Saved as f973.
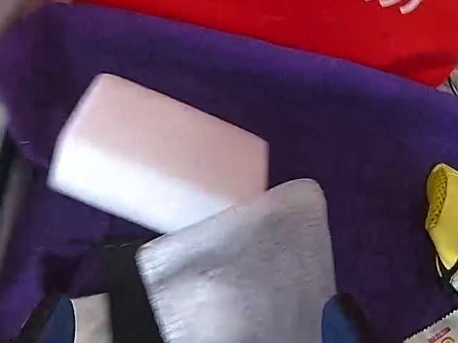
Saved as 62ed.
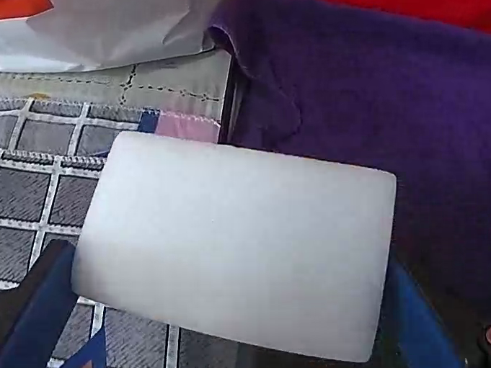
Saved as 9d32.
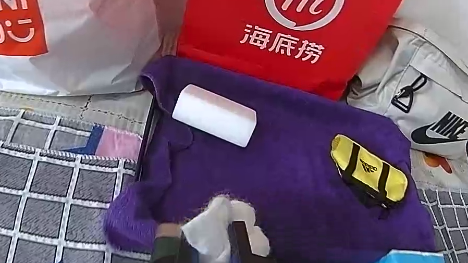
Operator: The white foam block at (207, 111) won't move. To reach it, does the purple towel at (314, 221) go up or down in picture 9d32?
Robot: Up
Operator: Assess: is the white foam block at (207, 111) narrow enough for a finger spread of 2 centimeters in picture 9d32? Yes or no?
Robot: No
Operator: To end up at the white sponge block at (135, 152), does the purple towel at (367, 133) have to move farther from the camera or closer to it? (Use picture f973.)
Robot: Closer
